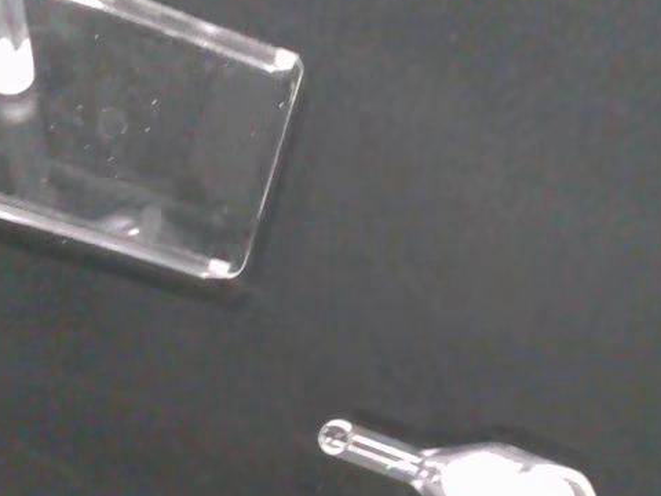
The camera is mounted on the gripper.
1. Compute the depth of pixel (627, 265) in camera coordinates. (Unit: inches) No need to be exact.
14 in
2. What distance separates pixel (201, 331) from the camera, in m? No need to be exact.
0.31 m
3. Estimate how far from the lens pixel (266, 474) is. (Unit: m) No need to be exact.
0.30 m
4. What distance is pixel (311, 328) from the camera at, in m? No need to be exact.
0.32 m
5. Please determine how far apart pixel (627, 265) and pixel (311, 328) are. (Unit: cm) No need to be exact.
14 cm
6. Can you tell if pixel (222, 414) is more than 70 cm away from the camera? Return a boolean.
false
